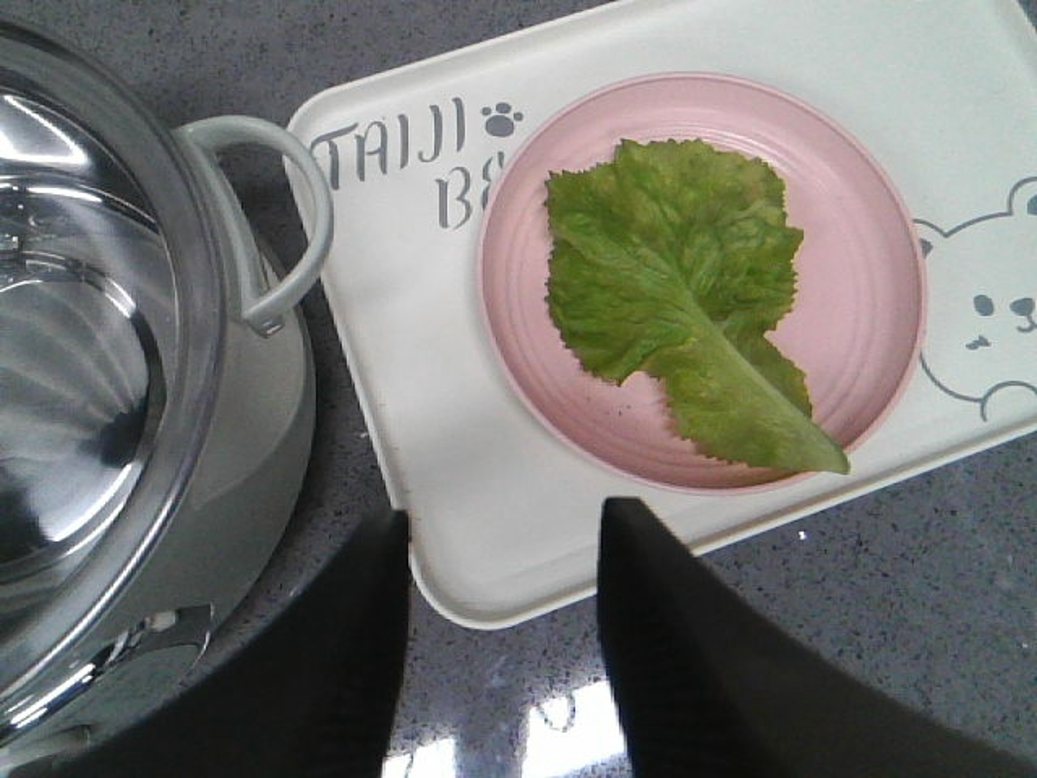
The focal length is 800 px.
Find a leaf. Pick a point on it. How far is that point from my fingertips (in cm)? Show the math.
Where the fingertips would meet: at (502, 556), depth ≈ 12.0 cm
Leaf: at (671, 282), depth ≈ 35.5 cm
Forward = object depth - fingertip depth = 35.5 - 12.0 = 23.5 cm
Right of the fingertips ≈ 7.5 cm
Down from the fingertips ≈ -6.3 cm
Total distance = √(forward² + right² + down²) = √(23.5² + 7.5² + (-6.3)²) = 25.5 cm
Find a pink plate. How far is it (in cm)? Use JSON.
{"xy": [851, 331], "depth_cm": 37.3}
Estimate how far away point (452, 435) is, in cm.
35.9
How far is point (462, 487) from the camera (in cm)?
35.3
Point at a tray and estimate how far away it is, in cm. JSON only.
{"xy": [930, 81], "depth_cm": 41.1}
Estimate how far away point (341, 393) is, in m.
0.37
